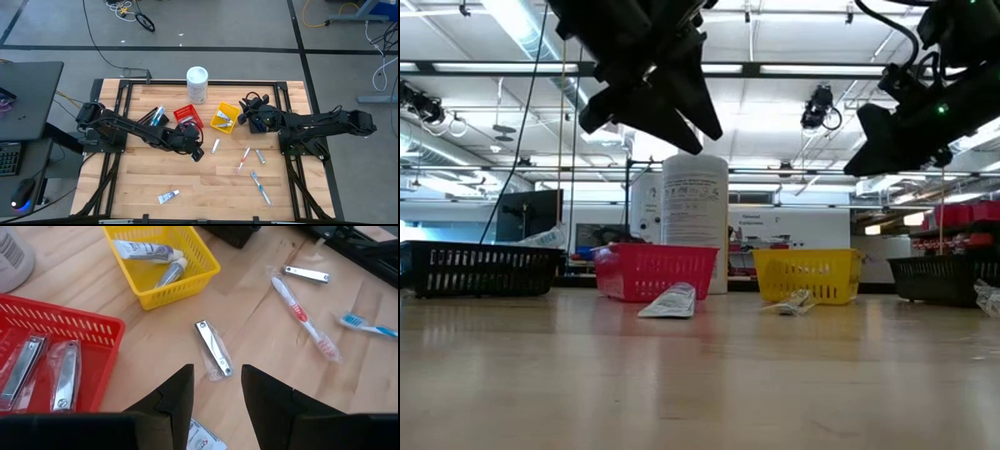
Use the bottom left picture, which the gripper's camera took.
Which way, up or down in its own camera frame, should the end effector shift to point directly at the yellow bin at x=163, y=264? up
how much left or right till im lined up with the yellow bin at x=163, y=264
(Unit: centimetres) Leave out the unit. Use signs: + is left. 7
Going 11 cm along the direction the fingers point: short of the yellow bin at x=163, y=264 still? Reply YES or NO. YES
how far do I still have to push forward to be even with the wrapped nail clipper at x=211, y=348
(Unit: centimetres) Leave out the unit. 14
